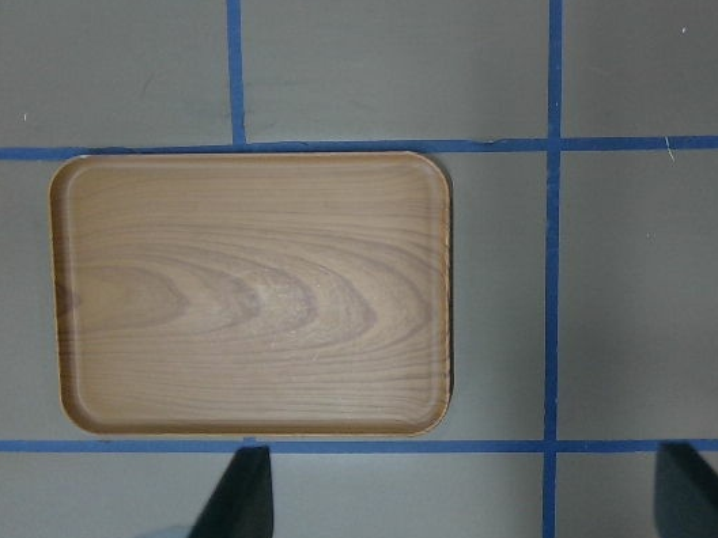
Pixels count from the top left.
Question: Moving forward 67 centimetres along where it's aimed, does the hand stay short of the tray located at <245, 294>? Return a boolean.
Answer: false

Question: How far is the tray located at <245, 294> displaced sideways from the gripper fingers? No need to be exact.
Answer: left 14 centimetres

